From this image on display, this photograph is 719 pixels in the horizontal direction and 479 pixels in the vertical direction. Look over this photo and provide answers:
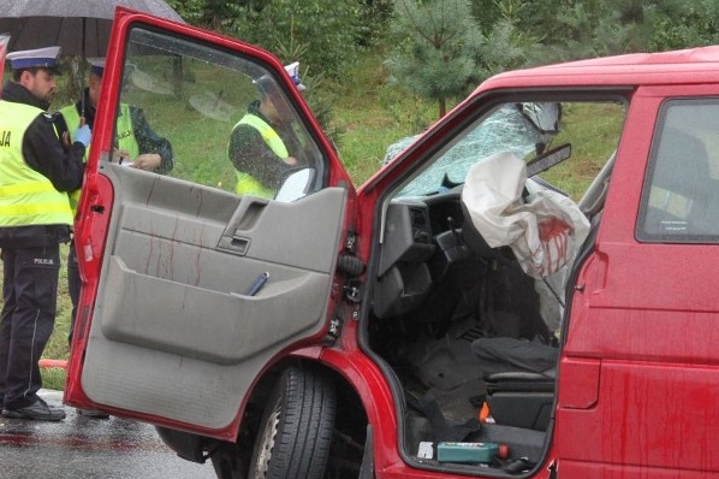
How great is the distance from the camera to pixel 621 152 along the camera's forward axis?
29.3ft

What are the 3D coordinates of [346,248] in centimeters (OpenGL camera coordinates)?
(-5, -3, -1042)

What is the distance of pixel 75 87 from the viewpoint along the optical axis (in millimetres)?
19933

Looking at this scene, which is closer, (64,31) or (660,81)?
(660,81)

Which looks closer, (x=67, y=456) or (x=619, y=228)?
(x=619, y=228)

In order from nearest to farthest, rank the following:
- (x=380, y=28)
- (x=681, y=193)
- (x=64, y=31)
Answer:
(x=681, y=193)
(x=64, y=31)
(x=380, y=28)

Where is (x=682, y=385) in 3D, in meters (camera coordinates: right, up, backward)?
(0.97, -0.44, -8.36)

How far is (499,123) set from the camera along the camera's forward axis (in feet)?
34.9

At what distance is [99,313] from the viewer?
9.88 m

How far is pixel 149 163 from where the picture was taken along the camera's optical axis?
33.7ft

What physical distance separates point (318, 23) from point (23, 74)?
3168 centimetres

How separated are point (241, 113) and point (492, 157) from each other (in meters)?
1.18

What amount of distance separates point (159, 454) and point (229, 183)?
148 inches

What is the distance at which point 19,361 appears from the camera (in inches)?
597

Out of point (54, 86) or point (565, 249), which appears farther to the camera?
point (54, 86)

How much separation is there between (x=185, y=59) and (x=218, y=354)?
1.20 metres

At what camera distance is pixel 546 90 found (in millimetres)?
9366

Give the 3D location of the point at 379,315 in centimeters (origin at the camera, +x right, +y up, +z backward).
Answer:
(7, -29, -1041)

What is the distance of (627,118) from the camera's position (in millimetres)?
8987

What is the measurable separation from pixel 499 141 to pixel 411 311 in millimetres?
754

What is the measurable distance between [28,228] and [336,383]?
497cm

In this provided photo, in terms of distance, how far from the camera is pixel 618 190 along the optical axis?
8.89m

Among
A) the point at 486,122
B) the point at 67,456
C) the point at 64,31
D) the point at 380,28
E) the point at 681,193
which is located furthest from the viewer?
the point at 380,28
